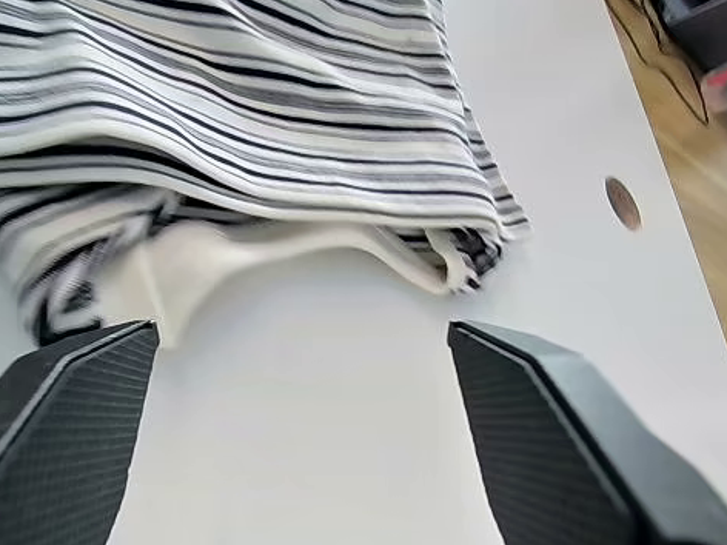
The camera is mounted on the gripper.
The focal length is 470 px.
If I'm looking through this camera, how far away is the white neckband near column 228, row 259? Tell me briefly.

Somewhere near 6 inches.

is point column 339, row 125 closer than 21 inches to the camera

Yes.

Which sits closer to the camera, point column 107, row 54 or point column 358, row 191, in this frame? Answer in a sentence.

Point column 107, row 54 is in front.

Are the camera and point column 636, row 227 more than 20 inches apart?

No.

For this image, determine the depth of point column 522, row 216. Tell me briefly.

About 12 inches from the camera.

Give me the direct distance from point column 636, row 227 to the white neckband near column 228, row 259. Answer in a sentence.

It's about 14 inches.

